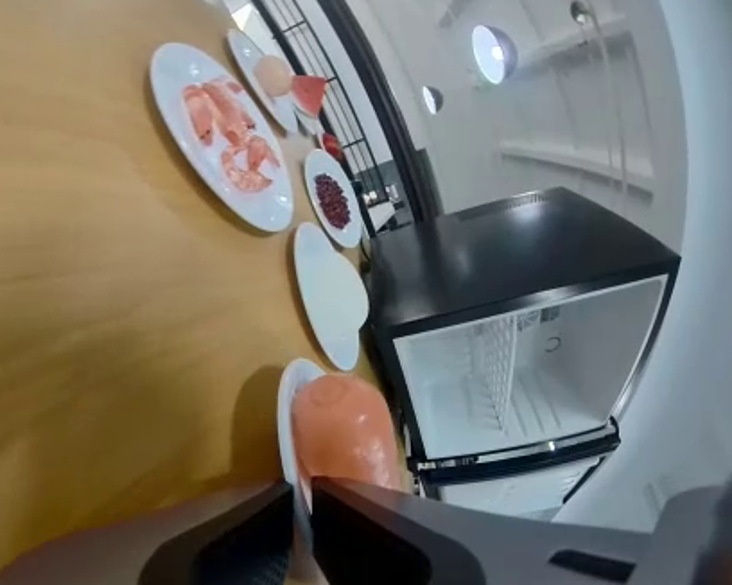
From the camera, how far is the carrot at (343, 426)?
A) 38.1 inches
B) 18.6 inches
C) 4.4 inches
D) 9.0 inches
C

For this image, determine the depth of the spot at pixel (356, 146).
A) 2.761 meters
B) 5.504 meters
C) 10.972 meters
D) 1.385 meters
B

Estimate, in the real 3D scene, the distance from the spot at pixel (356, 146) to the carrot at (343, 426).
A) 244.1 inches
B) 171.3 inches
A

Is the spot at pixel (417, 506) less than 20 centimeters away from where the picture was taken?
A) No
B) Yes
B

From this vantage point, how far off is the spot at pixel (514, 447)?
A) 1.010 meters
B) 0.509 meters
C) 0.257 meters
B

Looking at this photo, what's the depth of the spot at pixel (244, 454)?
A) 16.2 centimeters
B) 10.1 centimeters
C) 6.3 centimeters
B

